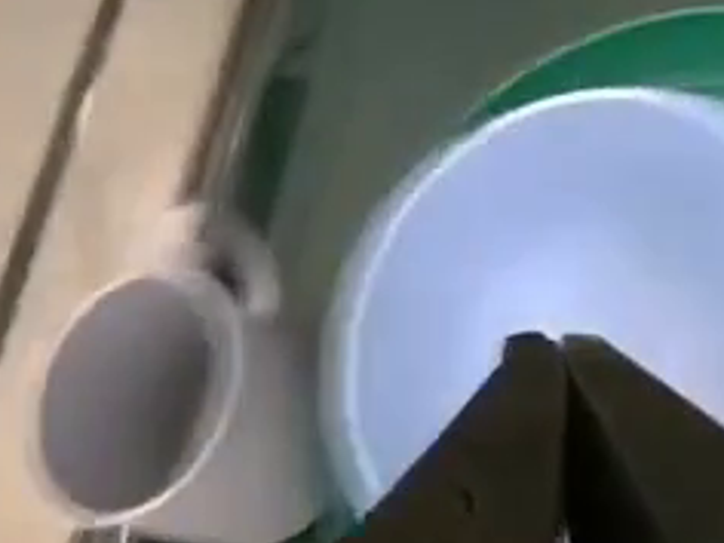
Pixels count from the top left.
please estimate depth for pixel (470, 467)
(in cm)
7.4
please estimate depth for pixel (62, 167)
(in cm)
207.6
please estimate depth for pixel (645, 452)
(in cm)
7.6
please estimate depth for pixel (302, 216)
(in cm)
45.1
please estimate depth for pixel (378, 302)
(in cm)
32.2
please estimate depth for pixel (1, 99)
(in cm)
227.8
